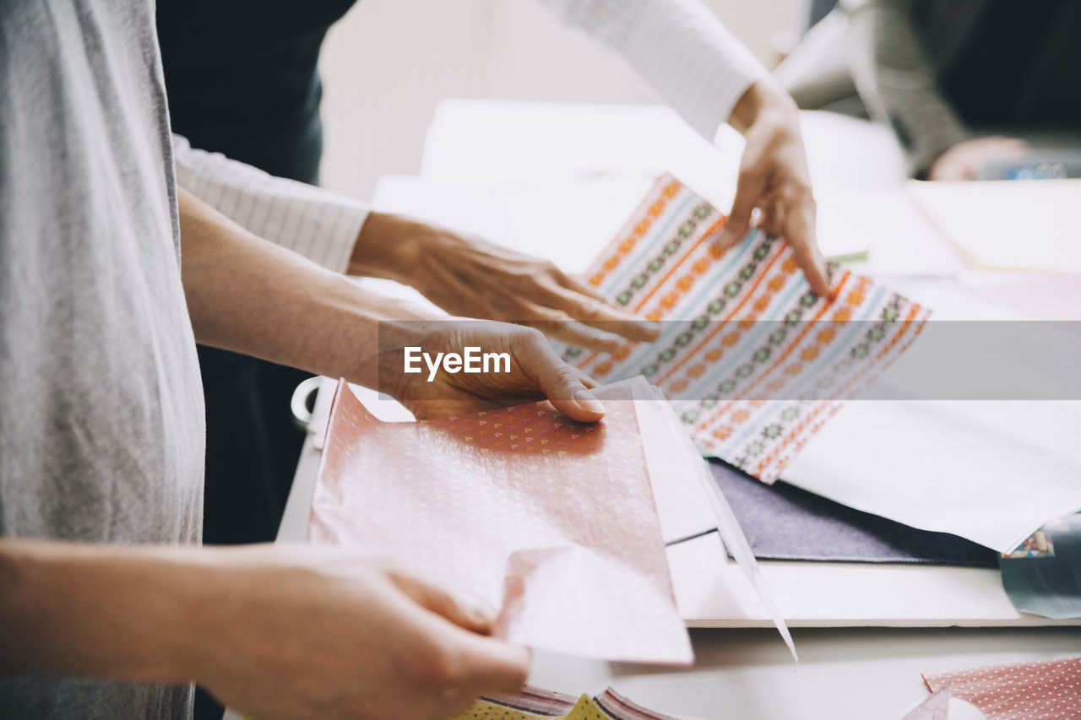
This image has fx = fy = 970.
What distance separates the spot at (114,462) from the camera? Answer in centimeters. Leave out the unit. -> 42.8
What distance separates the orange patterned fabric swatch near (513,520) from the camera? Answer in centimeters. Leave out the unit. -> 44.6
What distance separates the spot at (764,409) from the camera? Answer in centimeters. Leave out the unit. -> 64.8
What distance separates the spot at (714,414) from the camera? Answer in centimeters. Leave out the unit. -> 65.2
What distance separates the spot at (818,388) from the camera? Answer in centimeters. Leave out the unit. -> 65.7
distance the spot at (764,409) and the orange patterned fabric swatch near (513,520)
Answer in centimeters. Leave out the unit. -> 26.2
